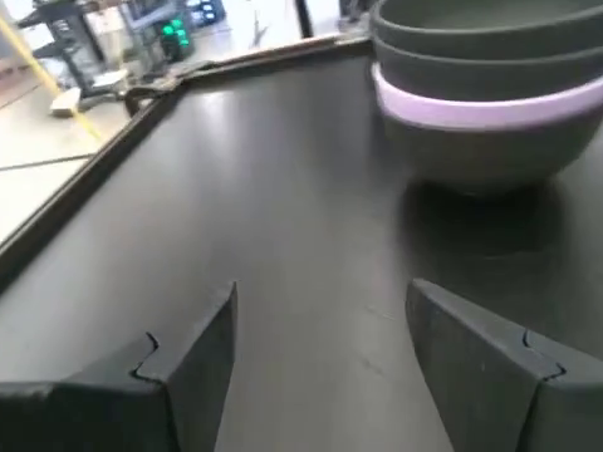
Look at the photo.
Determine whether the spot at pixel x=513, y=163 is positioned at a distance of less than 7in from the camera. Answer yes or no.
No
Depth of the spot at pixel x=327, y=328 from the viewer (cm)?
~24.6cm
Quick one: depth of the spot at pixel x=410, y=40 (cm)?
~22.9cm
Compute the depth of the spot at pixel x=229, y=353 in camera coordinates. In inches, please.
~3.7in
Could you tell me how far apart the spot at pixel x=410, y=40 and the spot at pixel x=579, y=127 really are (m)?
~0.105m
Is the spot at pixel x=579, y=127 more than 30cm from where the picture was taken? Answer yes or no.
No
